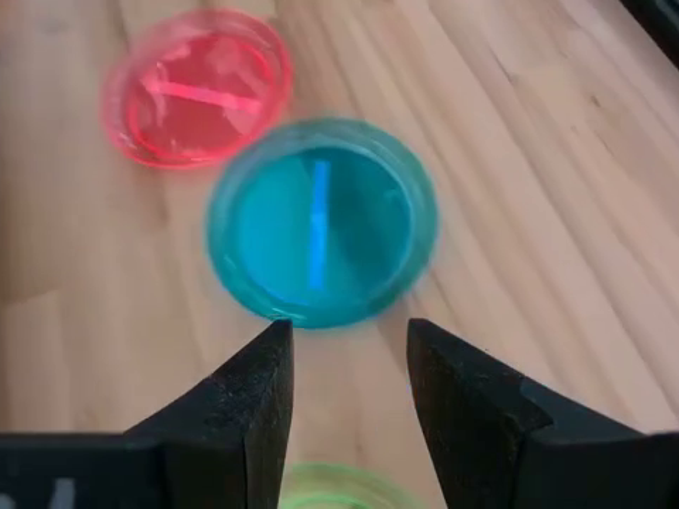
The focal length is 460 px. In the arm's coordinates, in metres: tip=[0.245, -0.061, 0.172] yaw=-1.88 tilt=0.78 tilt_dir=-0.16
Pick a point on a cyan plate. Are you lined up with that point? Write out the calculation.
Cyan plate: pixel (323, 219)
Where the gripper would land if lowered straight down: (374, 407)
Gap right in the picture ≈ -0.030 m
Gap up in the picture ≈ 0.129 m
Picture right, in the arm's axes = (cos(yaw), sin(yaw)) = (cos(-1.88), sin(-1.88)) = (-0.304, -0.953)
Picture up, in the arm's axes = (-sin(yaw), cos(yaw)) = (0.953, -0.304)
Move = gap right · picture right + gap up · picture up = -0.030 · (-0.304, -0.953) + 0.129 · (0.953, -0.304) = (0.132, -0.011) m
Goal = tip + move = (0.245, -0.061) + (0.132, -0.011) = (0.377, -0.072) m
Distance to move = √(0.132² + (-0.011)²) = 0.132 m
Lined up (within 0.02 m)? 0.132 ≥ 0.02, so no
